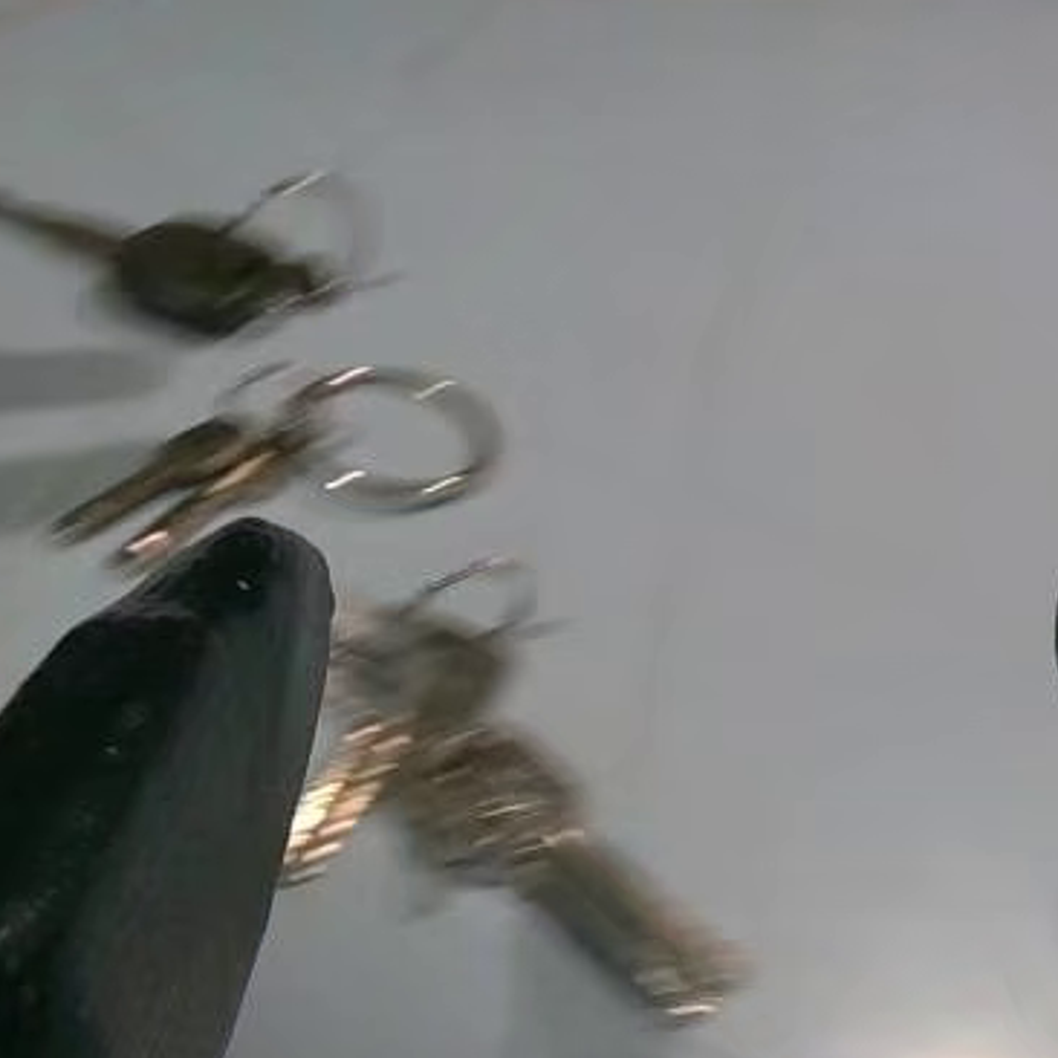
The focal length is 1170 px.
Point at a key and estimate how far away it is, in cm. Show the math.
Pixel: (492, 810)
Edges: (429, 747), (699, 1017)
Apparent size = √((699 - 429)² + (1017 - 747)²) = 382 px
Actual size ≈ 5.6 cm
Distance = focal length × actual size / apparent size = 1170 × 5.6 / 382 = 17.2 cm
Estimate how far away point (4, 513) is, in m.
0.201
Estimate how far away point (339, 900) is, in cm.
16.2
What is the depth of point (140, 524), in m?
0.205
